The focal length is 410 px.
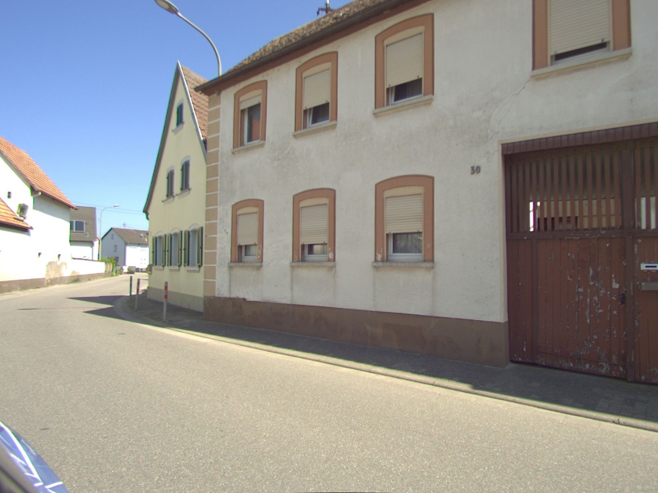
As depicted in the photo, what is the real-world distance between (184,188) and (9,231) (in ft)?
42.9

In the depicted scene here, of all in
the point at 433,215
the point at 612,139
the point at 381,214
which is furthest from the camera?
the point at 381,214

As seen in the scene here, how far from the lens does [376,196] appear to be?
7.47 m

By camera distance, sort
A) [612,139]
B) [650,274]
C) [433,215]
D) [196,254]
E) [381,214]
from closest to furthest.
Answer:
[650,274] < [612,139] < [433,215] < [381,214] < [196,254]

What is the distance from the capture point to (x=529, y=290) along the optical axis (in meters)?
6.05

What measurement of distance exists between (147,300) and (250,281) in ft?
31.1

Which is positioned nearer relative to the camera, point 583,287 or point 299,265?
point 583,287

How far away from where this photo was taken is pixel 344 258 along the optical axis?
7.90 m

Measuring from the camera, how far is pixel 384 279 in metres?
7.28

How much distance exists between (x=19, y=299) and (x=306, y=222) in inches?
640

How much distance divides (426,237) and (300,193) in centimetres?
291

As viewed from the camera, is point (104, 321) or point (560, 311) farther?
point (104, 321)

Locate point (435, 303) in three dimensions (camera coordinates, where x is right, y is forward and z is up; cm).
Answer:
(174, 663, -90)

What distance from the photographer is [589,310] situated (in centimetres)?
551

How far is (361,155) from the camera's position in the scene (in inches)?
305

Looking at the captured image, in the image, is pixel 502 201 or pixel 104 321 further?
pixel 104 321

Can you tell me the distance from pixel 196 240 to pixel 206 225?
5.51 feet

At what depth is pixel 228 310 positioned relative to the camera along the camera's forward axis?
10095 millimetres

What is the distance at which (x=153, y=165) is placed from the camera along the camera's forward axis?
57.9ft

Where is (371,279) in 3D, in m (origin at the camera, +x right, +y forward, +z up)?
(0.79, 7.50, -0.58)

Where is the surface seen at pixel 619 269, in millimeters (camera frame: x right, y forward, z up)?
(3882, 5326, -302)

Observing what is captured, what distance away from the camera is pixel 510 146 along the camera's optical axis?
5.96m

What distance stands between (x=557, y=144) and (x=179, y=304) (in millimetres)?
12708
